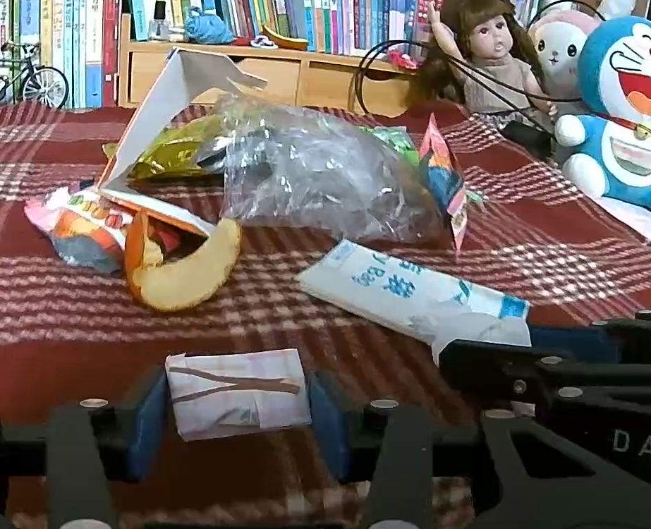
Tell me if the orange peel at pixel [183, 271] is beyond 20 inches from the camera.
no
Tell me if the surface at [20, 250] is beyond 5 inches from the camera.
yes
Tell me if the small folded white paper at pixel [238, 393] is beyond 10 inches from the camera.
no
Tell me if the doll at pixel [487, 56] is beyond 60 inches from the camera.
no
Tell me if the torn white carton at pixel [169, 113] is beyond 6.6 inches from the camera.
yes
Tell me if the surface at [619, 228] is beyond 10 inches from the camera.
yes
